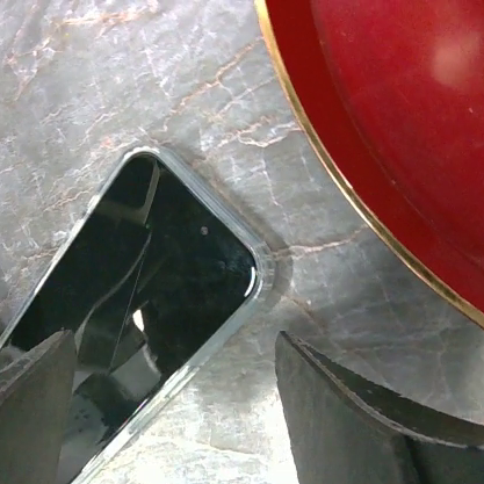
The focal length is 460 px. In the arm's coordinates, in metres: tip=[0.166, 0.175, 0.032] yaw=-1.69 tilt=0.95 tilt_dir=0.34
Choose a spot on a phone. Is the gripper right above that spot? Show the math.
Phone: at (158, 275)
Where the gripper would land: (194, 337)
Offset right in the picture ≈ -0.015 m
Offset up in the picture ≈ 0.021 m
Picture right, in the arm's axes = (cos(yaw), sin(yaw)) = (cos(-1.69), sin(-1.69)) = (-0.119, -0.993)
Picture up, in the arm's axes = (-sin(yaw), cos(yaw)) = (0.993, -0.119)
Move = offset right · picture right + offset up · picture up = -0.015 · (-0.119, -0.993) + 0.021 · (0.993, -0.119) = (0.023, 0.012) m
Target = tip + move = (0.166, 0.175) + (0.023, 0.012) = (0.189, 0.187) m
Length of the move = √(0.023² + 0.012²) = 0.026 m
Lined up (within 0.02 m)? 0.026 ≥ 0.02, so no
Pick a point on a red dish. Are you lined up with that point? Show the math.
Red dish: at (421, 99)
Where the gripper would land: (194, 337)
Offset right in the picture ≈ 0.070 m
Offset up in the picture ≈ 0.072 m
Picture right, in the arm's axes = (cos(yaw), sin(yaw)) = (cos(-1.69), sin(-1.69)) = (-0.119, -0.993)
Picture up, in the arm's axes = (-sin(yaw), cos(yaw)) = (0.993, -0.119)
Move = offset right · picture right + offset up · picture up = 0.070 · (-0.119, -0.993) + 0.072 · (0.993, -0.119) = (0.063, -0.078) m
Target = tip + move = (0.166, 0.175) + (0.063, -0.078) = (0.229, 0.097) m
Length of the move = √(0.063² + (-0.078)²) = 0.100 m
Lined up (within 0.02 m)? 0.100 ≥ 0.02, so no
